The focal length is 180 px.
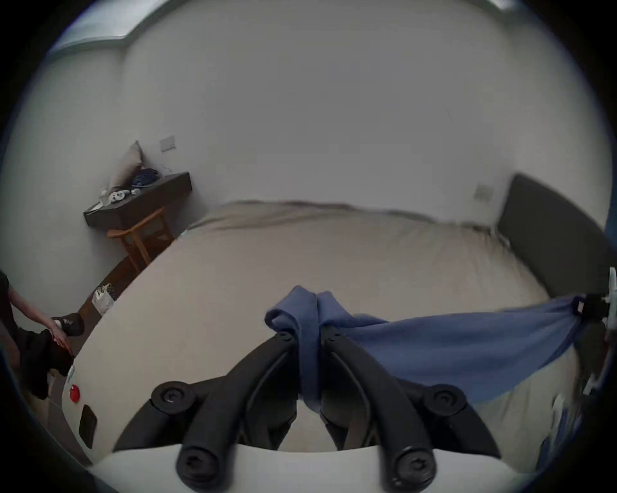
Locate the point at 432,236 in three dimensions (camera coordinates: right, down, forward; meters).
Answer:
(0.627, -0.055, 0.789)

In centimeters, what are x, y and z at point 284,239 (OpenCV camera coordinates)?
(-9.9, -3.3, 74.9)

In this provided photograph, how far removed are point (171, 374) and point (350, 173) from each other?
110.3 cm

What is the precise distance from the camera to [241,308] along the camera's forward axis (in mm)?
456

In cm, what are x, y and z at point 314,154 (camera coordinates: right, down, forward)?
(3.0, -49.9, 90.6)

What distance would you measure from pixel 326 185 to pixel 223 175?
2.190 ft

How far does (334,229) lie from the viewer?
82.2 centimetres

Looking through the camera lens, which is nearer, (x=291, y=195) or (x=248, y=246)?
(x=248, y=246)

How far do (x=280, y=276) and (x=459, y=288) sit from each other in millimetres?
627

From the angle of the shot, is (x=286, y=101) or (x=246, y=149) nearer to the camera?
(x=286, y=101)

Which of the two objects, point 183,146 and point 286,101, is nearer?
point 286,101

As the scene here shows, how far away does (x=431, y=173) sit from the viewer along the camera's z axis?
83.2 cm

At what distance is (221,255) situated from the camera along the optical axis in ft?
2.153

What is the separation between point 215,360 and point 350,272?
465 mm

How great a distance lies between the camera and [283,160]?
3.112 feet

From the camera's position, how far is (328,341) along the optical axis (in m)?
0.086

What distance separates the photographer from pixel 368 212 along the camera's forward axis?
3.242 ft

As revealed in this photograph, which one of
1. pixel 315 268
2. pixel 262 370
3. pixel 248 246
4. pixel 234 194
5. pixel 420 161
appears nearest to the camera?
pixel 262 370

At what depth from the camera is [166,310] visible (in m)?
0.425

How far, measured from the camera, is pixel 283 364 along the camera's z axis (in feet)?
0.245

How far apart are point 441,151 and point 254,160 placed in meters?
1.071

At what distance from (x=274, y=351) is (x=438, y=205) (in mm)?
1208

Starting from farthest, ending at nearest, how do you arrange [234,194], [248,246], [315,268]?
[234,194] > [248,246] > [315,268]
